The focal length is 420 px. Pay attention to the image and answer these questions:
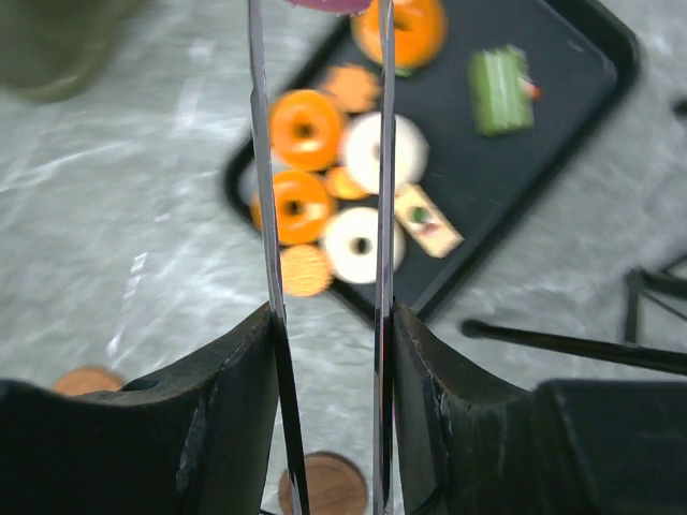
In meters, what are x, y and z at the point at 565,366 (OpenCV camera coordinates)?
(0.210, 0.109, 0.412)

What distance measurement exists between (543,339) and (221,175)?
316 millimetres

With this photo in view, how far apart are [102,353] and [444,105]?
0.42m

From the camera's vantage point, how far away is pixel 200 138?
40.1 centimetres

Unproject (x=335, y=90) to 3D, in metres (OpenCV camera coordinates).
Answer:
(-0.014, -0.148, 0.377)

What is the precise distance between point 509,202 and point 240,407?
363 mm

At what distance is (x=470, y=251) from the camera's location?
1.311 ft

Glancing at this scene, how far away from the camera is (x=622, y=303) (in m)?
0.40

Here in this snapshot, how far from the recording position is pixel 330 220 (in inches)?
14.83

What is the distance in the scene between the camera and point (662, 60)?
380 millimetres

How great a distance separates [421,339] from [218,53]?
1.260 ft

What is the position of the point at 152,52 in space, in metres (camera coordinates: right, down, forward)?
(-0.187, -0.192, 0.394)

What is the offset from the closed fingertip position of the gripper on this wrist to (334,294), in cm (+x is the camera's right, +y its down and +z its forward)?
(-1.0, 1.7, 23.7)

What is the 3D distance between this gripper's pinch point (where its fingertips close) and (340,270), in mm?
228

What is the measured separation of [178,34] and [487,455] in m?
0.45

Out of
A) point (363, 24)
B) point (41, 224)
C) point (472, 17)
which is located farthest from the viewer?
point (41, 224)

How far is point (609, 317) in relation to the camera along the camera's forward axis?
1.330 feet

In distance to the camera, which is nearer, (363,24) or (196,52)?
(363,24)

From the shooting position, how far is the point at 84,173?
408 mm

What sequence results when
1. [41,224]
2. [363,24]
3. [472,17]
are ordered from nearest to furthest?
[363,24], [472,17], [41,224]

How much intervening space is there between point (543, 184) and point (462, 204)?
0.07 m

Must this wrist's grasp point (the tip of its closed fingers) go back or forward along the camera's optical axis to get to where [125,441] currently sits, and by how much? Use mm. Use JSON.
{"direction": "back", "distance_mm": 101}

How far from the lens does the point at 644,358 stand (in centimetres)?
25.0

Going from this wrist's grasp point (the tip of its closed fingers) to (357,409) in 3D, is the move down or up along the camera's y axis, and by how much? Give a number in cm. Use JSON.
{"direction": "down", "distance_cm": 13.6}

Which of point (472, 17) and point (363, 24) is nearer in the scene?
point (363, 24)

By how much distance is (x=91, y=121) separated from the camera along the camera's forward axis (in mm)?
402

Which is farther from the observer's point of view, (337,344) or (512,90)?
(337,344)
